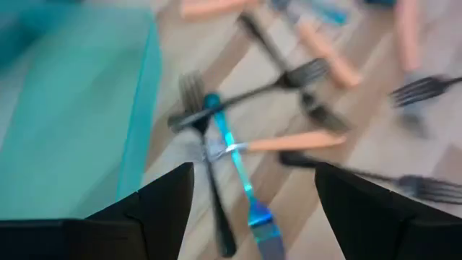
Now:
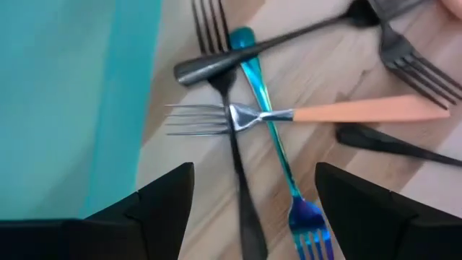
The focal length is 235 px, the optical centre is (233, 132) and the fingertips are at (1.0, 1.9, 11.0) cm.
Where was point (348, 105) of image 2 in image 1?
[284, 138]
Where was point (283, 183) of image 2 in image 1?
[244, 197]
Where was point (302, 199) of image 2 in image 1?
[258, 206]
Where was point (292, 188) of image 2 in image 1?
[250, 197]
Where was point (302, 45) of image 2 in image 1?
[251, 102]
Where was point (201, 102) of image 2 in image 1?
[186, 140]
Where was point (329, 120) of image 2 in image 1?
[273, 149]
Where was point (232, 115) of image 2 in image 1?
[208, 148]
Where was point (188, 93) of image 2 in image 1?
[177, 135]
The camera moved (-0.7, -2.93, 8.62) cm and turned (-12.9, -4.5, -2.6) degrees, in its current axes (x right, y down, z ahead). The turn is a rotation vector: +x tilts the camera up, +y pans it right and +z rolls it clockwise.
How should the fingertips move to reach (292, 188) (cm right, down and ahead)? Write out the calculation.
Same point in image 1: (250, 197)
Lens distortion: small
With the camera's turn undone = (250, 197) rotated by (12.9, 4.5, 2.6) degrees = (266, 144)
Disparity in y = 144 − 188 = -44 px
Pixels from centre = 144 − 132 = 12 px
Depth = (focal length × move down − pixels from centre × move ahead) ÷ disparity = (235 × (-2.93) − 12 × 8.62) ÷ (-44) = (-688.55 − 103.44) ÷ (-44) = -791.99 ÷ (-44) = 18.0 cm
Right of the camera = (x − centre x) × depth ÷ focal length = (292 − 233) × 18.0 ÷ 235 = 4.5 cm
Down from the camera = (y − centre y) × depth ÷ focal length = (188 − 132) × 18.0 ÷ 235 = 4.3 cm
From the fingertips = (right, down, depth) − fingertips = (4.5, 4.3, 18.0) − (1.0, 1.9, 11.0) = (3.5, 2.4, 7.0) cm
Between the fingers? no
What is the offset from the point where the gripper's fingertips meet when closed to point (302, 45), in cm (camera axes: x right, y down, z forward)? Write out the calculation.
Same point in image 1: (251, 102)
Lens distortion: small
With the camera's turn undone = (251, 102) rotated by (12.9, 4.5, 2.6) degrees = (274, 46)
Disparity in x = 274 − 302 = -28 px
Pixels from centre = 274 − 233 = 41 px
Depth = (focal length × move right − pixels from centre × move ahead) ÷ disparity = (235 × (-0.7) − 41 × 8.62) ÷ (-28) = (-164.5 − 353.42) ÷ (-28) = -517.92 ÷ (-28) = 18.5 cm
Right of the camera = (x − centre x) × depth ÷ focal length = (302 − 233) × 18.5 ÷ 235 = 5.4 cm
Down from the camera = (y − centre y) × depth ÷ focal length = (45 − 132) × 18.5 ÷ 235 = -6.8 cm
From the fingertips = (right, down, depth) − fingertips = (5.4, -6.8, 18.5) − (1.0, 1.9, 11.0) = (4.4, -8.7, 7.5) cm
Between the fingers? no
